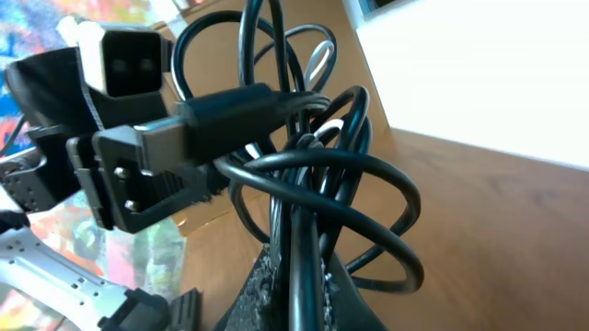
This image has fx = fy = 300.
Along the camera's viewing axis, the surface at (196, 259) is 81.6 centimeters out.
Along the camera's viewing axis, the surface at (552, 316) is 33.6 centimeters out.
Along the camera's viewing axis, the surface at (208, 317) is 58.8 centimeters out.
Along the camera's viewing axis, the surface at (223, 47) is 89.2 centimeters out.
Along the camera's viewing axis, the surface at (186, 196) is 18.7 centimeters out.
